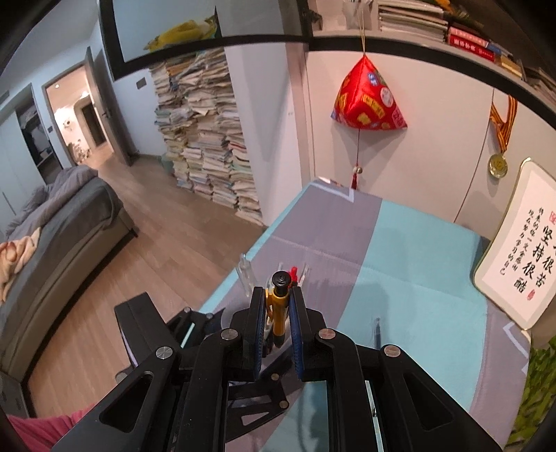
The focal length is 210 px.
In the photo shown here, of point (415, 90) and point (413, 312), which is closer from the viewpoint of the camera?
point (413, 312)

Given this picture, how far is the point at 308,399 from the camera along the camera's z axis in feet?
0.65

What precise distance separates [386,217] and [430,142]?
0.28 meters

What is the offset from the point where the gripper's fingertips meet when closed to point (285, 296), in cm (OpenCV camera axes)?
(0.4, -0.2, -0.8)

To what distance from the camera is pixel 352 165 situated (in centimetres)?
62.4

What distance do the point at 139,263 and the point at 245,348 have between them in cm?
130.1

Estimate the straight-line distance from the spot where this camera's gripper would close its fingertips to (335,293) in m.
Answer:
0.19

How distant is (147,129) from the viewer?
1.89 m

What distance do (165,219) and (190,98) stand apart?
2.700ft

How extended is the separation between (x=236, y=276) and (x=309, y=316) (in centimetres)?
25.5

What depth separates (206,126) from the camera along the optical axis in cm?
93.8

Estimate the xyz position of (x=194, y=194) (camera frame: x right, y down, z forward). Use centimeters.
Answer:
(-60.4, -31.7, 148.1)

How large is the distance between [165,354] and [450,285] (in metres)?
0.38

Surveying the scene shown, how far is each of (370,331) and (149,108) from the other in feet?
7.95

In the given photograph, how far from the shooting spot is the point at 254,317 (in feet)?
0.30

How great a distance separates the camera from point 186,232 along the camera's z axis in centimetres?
120.8

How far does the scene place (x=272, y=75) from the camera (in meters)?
0.48

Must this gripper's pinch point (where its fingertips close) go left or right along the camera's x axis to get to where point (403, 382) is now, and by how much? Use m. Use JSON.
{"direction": "right", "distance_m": 0.041}

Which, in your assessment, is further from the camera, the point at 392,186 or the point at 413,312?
the point at 392,186

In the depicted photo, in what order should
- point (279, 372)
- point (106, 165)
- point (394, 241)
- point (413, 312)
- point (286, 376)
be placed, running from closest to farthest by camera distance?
point (279, 372), point (286, 376), point (413, 312), point (394, 241), point (106, 165)

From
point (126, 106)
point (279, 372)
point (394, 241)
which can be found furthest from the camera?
point (126, 106)

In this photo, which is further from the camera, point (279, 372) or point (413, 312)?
point (413, 312)

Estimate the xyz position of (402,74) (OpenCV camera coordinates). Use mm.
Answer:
(306, -396, 338)

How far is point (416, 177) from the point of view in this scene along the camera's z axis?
50.9 centimetres

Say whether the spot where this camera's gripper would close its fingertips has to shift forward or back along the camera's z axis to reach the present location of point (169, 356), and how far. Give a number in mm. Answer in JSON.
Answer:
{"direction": "back", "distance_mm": 66}

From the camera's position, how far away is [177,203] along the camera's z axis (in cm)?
144.3

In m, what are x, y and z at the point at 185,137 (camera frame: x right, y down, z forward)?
(-0.566, -0.623, 1.145)
